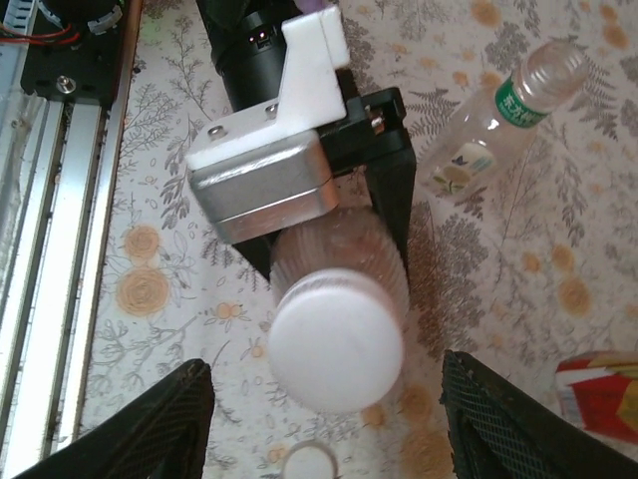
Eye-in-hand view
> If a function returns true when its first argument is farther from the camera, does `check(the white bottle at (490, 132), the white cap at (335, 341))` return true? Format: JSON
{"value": "yes"}
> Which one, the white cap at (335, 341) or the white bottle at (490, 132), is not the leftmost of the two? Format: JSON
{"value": "the white bottle"}
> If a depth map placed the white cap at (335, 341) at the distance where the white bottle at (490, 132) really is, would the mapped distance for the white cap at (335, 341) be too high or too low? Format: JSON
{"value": "too high"}
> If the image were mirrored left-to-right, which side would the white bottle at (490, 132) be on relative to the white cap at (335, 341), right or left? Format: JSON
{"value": "left"}
